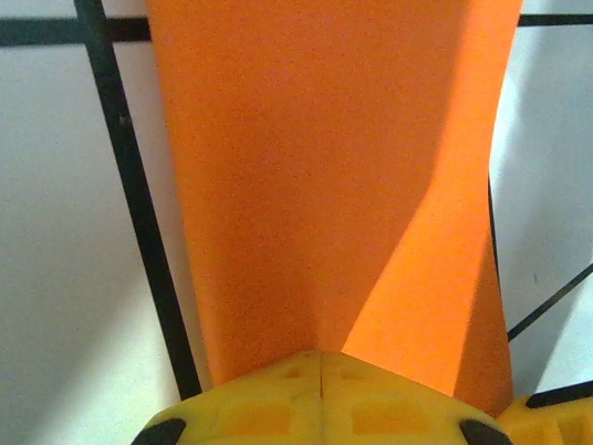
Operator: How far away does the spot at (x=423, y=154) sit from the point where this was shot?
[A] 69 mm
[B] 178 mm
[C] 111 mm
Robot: [C] 111 mm
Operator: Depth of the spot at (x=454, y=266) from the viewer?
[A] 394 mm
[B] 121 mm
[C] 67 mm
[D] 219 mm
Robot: [B] 121 mm
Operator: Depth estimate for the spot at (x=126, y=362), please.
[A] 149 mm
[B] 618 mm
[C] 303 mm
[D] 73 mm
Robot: [D] 73 mm
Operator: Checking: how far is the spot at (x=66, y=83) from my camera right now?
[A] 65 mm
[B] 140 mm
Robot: [A] 65 mm
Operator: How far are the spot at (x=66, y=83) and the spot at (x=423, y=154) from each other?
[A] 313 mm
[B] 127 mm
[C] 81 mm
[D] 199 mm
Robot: [C] 81 mm
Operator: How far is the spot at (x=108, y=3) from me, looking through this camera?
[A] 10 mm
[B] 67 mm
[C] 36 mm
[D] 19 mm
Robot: [B] 67 mm
